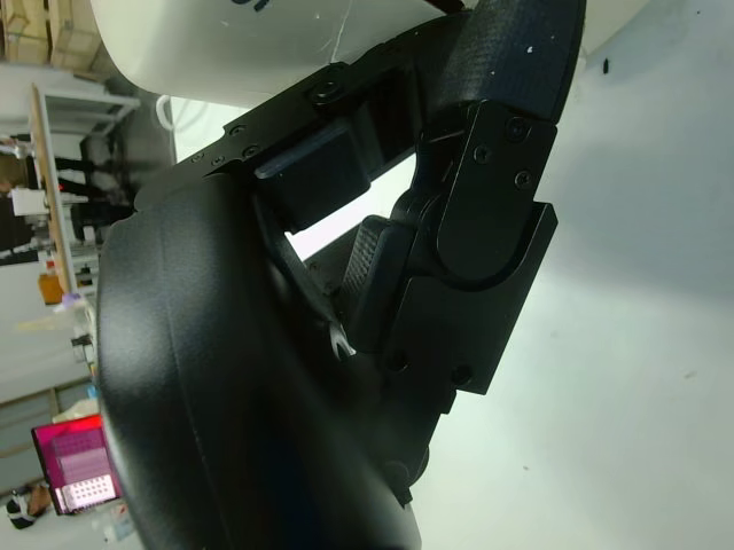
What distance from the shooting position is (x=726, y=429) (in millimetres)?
129

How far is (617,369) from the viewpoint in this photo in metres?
0.148

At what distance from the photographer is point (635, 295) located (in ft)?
0.460

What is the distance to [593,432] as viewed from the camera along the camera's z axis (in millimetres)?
158

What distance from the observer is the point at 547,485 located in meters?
0.176

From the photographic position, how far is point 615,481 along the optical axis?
157 mm

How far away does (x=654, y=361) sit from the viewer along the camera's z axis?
0.140 m

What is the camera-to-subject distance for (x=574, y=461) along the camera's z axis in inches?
6.51
